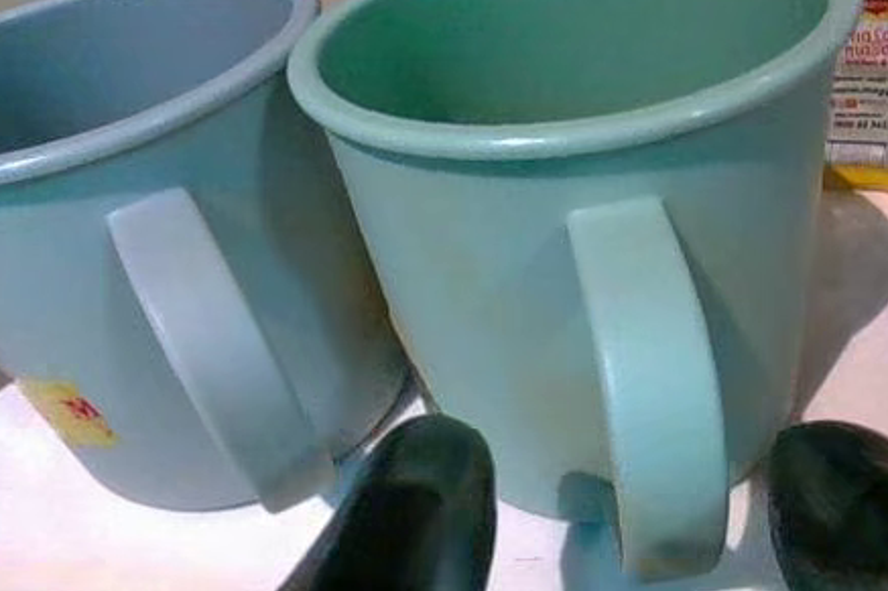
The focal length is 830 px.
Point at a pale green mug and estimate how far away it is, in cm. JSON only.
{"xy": [567, 214], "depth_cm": 9.8}
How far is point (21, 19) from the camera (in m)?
0.161
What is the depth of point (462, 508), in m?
0.092
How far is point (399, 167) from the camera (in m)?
0.103
